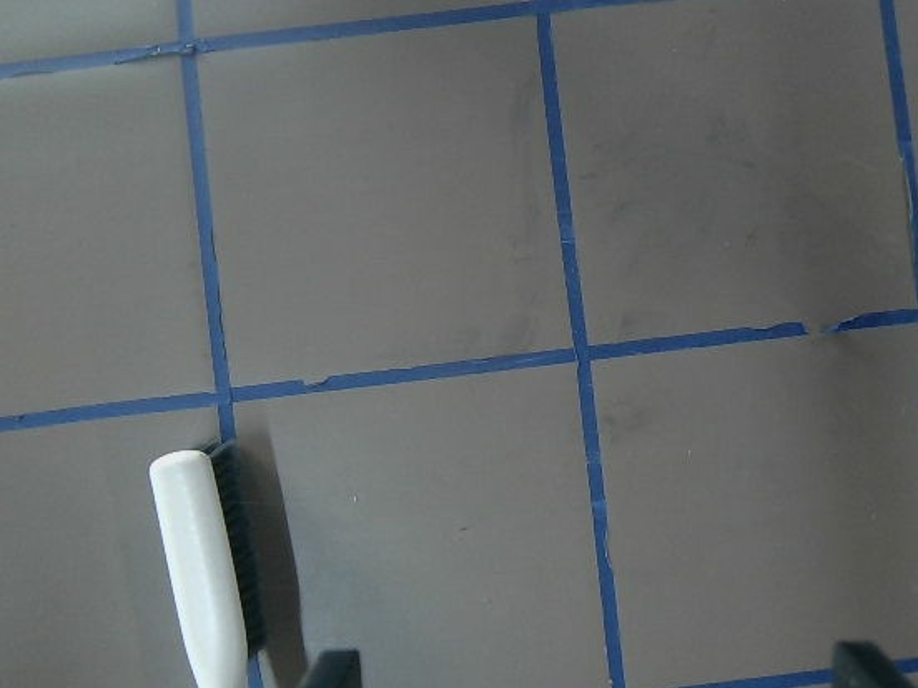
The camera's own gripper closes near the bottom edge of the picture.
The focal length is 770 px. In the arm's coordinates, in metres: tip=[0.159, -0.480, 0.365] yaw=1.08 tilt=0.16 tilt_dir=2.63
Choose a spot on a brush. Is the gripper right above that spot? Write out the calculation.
Brush: at (205, 529)
Where the gripper would land: (555, 501)
Error right in the picture ≈ -0.216 m
Error up in the picture ≈ -0.008 m
Picture right, in the arm's axes = (cos(yaw), sin(yaw)) = (cos(1.08), sin(1.08)) = (0.471, 0.882)
Picture up, in the arm's axes = (-sin(yaw), cos(yaw)) = (-0.882, 0.471)
Move = error right × picture right + error up × picture up = -0.216 × (0.471, 0.882) + (-0.008) × (-0.882, 0.471) = (-0.095, -0.194) m
Goal = tip + move = (0.159, -0.480) + (-0.095, -0.194) = (0.064, -0.674) m
Length of the move = √((-0.095)² + (-0.194)²) = 0.216 m
Lined up (within 0.02 m)? 0.216 ≥ 0.02, so no
